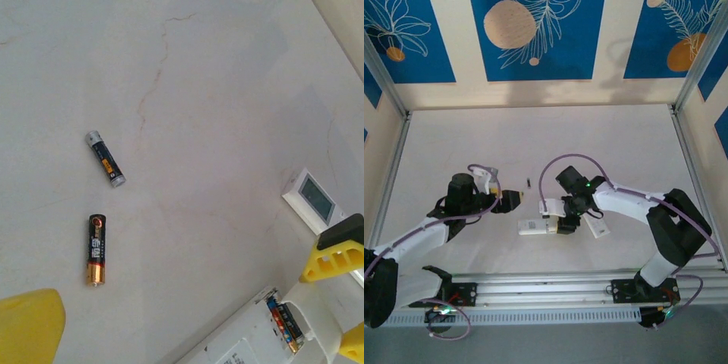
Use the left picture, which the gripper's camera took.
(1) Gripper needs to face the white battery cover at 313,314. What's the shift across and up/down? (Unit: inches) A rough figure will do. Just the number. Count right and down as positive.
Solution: 3, 4
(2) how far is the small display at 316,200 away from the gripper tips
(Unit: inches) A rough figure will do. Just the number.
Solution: 10
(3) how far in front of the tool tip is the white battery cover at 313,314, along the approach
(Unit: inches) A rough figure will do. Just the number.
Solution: 3
